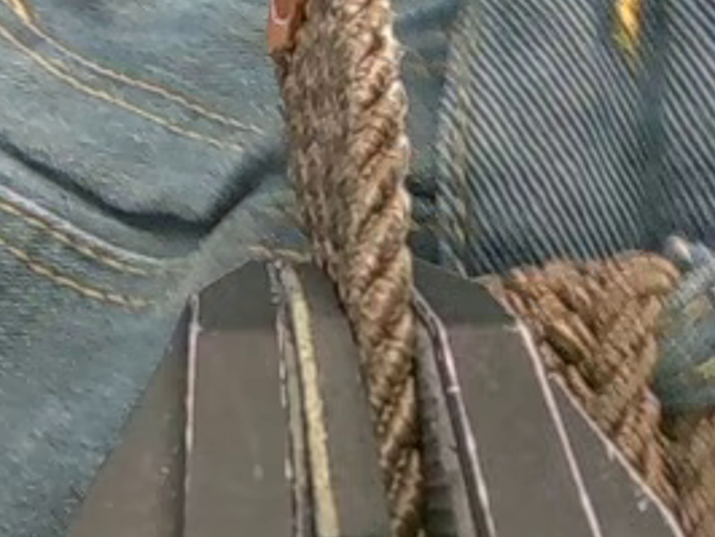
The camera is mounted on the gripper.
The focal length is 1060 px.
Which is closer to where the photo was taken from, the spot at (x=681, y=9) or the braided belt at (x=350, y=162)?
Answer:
the braided belt at (x=350, y=162)
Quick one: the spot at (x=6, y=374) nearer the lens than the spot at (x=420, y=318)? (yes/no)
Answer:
no
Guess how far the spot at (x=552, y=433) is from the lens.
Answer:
2.7 in
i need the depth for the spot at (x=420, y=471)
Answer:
2.7 in
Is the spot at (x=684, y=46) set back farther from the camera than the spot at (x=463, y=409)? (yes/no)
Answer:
yes
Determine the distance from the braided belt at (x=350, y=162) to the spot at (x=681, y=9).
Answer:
1.8 in
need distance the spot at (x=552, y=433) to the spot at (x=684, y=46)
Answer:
2.1 in
